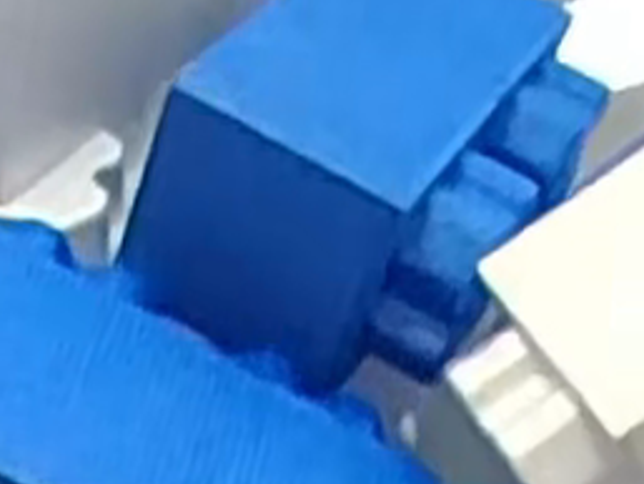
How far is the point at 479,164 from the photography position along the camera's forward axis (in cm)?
115.0

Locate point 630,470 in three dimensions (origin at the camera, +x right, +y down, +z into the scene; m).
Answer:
(0.158, 0.117, 1.013)

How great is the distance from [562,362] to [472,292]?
0.10m

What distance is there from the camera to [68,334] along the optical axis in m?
1.01

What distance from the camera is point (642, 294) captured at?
103.4cm

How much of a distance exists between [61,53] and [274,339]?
0.692ft

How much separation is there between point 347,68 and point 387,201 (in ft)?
0.39

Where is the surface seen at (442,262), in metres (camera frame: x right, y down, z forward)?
(0.068, 0.011, 1.112)

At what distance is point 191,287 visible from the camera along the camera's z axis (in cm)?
114.6

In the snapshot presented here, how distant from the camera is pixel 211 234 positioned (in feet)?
3.74

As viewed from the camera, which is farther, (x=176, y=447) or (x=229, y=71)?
(x=229, y=71)

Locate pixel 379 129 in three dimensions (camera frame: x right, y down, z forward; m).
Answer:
(0.034, -0.066, 1.164)

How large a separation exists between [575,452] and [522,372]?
0.189 ft

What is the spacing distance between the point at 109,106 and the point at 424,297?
24.2cm

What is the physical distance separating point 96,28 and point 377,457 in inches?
12.06

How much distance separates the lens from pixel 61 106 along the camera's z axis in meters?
1.21

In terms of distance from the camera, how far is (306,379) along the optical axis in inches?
45.14

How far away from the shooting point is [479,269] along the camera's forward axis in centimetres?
108.6

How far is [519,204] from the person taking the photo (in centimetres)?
114.5
